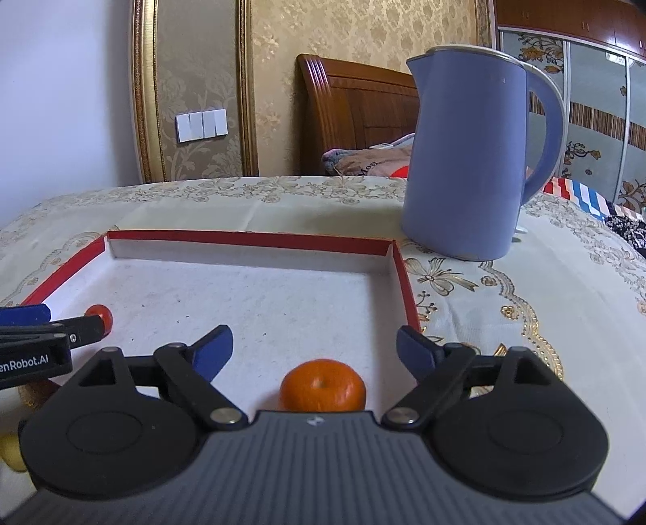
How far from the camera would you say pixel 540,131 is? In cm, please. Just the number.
235.7
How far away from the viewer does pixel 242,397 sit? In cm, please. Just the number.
16.1
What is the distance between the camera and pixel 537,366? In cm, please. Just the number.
6.6
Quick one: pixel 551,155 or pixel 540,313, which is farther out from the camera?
pixel 551,155
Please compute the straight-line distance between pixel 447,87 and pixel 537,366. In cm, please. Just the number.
28.3
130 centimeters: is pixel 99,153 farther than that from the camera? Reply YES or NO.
NO
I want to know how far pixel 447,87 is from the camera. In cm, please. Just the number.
25.0
